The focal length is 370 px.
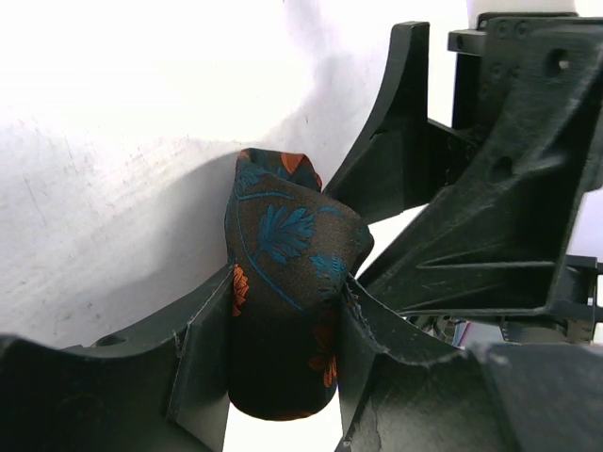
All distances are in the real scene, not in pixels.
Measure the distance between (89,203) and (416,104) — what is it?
158mm

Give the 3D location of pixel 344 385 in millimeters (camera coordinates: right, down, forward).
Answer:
(12, 42, 99)

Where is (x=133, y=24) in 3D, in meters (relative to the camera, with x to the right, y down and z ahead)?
(-0.066, -0.081, 0.144)

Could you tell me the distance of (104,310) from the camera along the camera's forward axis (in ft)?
0.460

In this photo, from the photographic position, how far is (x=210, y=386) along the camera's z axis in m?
0.096

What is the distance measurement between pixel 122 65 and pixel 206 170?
5.4cm

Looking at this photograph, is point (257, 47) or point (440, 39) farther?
point (440, 39)

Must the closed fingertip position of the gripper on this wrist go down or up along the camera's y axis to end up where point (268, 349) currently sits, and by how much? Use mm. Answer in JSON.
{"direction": "down", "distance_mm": 20}

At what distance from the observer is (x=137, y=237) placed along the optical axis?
149 millimetres

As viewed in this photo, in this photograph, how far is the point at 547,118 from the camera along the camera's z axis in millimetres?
109

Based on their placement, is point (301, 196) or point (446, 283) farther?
point (446, 283)

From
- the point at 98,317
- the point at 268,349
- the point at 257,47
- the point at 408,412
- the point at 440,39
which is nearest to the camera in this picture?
the point at 408,412

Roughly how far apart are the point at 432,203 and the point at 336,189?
0.067 metres

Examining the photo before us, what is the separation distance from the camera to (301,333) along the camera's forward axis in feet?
0.372

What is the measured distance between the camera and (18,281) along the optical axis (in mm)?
119

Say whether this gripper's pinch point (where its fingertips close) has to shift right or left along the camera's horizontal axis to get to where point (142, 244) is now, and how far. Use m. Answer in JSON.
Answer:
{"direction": "left", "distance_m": 0.059}

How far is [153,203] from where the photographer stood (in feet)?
0.505

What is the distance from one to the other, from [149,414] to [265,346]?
55 mm

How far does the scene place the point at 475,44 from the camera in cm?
16.0

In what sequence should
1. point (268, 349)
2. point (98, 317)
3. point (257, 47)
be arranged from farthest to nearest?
point (257, 47) > point (98, 317) > point (268, 349)

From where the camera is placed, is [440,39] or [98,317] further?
[440,39]

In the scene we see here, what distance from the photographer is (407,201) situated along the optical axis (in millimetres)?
214

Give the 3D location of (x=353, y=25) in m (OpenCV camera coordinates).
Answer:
(0.040, -0.151, 0.271)

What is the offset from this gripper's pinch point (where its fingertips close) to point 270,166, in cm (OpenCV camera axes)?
(-0.8, -4.5, 1.3)

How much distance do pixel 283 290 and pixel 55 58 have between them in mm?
110

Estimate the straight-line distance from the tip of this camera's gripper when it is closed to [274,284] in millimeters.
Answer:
35
